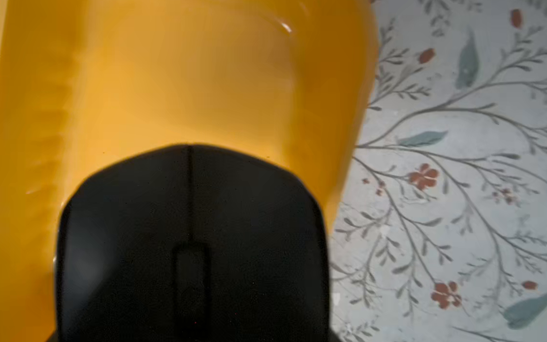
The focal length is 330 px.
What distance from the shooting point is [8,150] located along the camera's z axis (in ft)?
0.46

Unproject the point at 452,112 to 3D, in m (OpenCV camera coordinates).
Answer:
(0.105, -0.035, 0.228)

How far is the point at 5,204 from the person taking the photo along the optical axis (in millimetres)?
147

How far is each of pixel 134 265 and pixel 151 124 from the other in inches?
5.88

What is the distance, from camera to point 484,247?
0.25 m

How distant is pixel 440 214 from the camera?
24.1 cm

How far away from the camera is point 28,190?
164mm

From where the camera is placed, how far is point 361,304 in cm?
24.7

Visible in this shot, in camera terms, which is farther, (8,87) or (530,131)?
(530,131)

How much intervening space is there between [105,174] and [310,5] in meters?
0.14

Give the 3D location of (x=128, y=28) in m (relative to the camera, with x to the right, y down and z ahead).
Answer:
(-0.088, -0.081, 0.179)

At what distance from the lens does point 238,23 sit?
19.1 centimetres

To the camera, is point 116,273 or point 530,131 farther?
point 530,131

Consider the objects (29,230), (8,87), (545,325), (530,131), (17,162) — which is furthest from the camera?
(545,325)

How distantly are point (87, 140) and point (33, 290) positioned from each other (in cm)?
9.5

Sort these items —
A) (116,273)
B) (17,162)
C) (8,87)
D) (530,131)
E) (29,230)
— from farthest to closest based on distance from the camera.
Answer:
1. (530,131)
2. (29,230)
3. (17,162)
4. (8,87)
5. (116,273)

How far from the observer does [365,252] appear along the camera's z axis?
0.24 meters

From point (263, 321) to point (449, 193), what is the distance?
0.20 metres

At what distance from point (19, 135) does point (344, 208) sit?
0.648 feet

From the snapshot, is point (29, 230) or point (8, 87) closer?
point (8, 87)

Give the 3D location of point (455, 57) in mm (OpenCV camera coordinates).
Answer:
(104, -64, 222)

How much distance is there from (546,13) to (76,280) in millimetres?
277

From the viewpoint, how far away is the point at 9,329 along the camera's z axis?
165 millimetres
